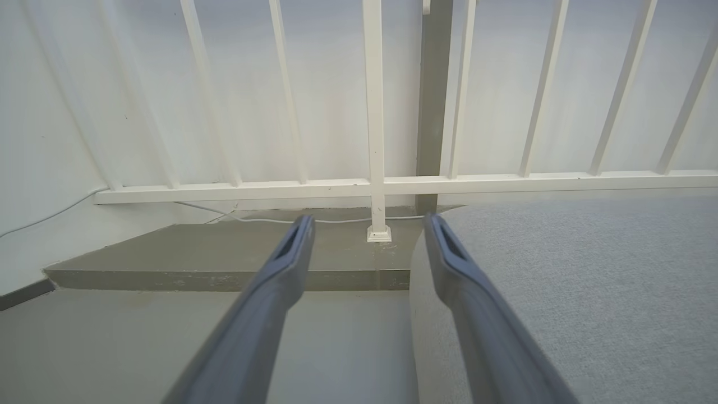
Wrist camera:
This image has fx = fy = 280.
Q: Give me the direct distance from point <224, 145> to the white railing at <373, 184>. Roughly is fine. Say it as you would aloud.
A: Three hundred ninety-nine millimetres
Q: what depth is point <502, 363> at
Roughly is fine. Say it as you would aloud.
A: Fifty-seven millimetres
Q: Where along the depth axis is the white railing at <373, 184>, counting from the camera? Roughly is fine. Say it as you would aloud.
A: Seven hundred twenty-nine millimetres
